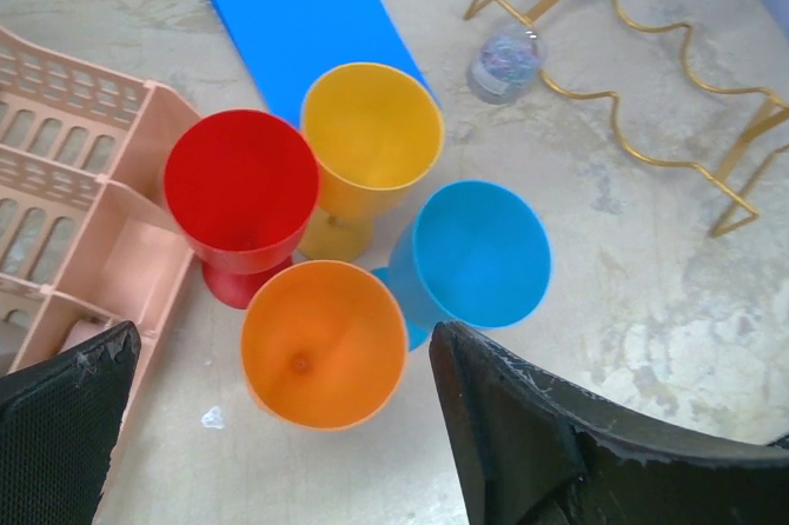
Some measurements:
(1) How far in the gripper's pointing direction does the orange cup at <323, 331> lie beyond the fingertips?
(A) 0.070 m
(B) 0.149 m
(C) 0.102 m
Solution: C
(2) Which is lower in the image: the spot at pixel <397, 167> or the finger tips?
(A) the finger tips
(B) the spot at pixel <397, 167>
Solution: A
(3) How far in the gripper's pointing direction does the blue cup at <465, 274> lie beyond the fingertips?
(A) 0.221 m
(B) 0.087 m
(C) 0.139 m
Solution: C
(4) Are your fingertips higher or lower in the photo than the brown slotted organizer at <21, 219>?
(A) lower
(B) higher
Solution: A
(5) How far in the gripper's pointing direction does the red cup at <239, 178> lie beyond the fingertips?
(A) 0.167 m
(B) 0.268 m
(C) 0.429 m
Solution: A
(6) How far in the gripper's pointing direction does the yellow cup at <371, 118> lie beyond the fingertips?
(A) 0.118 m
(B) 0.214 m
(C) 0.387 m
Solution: B
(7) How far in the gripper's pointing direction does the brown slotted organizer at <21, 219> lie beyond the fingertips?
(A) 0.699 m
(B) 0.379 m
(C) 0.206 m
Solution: C
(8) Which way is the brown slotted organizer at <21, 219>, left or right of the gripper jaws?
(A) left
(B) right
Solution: A
